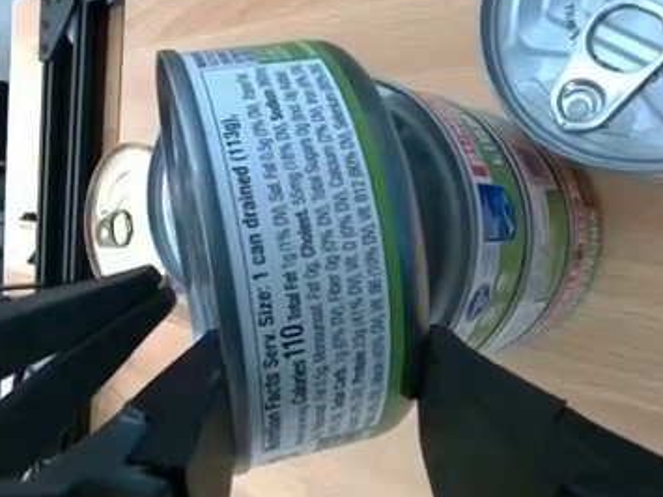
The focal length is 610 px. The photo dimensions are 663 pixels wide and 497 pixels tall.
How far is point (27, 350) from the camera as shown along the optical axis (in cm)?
10.3

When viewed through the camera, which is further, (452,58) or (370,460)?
(370,460)

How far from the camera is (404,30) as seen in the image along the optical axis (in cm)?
25.0

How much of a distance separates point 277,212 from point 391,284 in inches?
0.81

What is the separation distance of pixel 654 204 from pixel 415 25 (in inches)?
4.44

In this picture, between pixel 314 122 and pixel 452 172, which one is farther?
pixel 452 172

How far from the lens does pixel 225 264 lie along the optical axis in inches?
3.47

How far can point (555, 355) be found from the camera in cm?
21.8

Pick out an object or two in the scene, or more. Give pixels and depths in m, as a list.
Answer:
- green-labelled can (299,253): 0.090 m

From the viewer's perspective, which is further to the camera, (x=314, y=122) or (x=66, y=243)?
(x=66, y=243)

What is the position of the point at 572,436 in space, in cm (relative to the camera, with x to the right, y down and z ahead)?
(2.6, 2.0, 6.8)

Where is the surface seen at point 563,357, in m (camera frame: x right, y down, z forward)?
(0.080, 0.038, 0.217)

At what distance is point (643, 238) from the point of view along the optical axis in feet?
0.66

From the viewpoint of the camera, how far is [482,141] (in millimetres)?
151

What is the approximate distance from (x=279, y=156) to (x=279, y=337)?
0.03 metres

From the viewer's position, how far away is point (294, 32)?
0.941 ft

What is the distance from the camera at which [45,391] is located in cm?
10.4

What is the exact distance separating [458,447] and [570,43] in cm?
10.7
